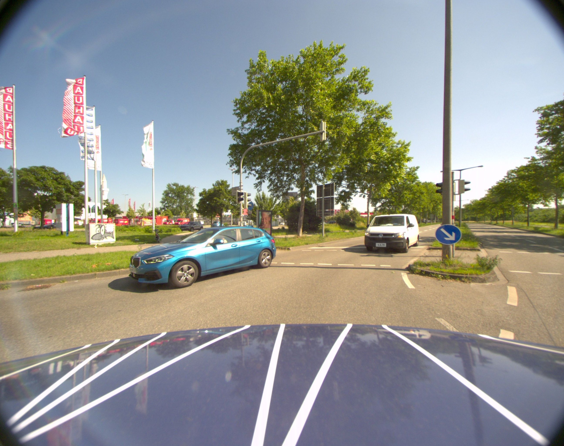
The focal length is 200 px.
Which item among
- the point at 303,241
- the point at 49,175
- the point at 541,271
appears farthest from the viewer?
the point at 49,175

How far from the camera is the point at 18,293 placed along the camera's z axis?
4829 millimetres

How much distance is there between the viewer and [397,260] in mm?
8278

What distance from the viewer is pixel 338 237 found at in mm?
17921

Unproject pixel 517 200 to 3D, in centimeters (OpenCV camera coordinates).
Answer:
(4745, -495, 4011)

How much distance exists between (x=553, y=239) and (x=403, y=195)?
1987 centimetres

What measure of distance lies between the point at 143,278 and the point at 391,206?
142ft

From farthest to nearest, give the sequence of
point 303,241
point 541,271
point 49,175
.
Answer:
point 49,175, point 303,241, point 541,271

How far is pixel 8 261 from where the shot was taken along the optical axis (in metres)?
8.16

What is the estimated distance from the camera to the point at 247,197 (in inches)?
391

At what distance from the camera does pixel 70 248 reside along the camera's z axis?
1078 centimetres

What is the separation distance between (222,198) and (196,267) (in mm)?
21720

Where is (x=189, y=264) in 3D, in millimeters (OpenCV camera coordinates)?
(-2228, 933, 4726)

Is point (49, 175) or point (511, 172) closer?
point (49, 175)

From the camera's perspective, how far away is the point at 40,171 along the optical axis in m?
25.0

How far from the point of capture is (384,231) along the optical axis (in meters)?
10.1

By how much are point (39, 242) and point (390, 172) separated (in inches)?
1137

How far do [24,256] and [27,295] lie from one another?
7.03m

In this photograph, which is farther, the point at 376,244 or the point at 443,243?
the point at 376,244

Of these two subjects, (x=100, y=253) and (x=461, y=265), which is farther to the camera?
(x=100, y=253)

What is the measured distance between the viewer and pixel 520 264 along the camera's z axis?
297 inches

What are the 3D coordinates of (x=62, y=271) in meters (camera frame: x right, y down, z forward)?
(-6.65, 1.39, 5.99)

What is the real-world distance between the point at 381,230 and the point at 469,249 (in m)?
4.25
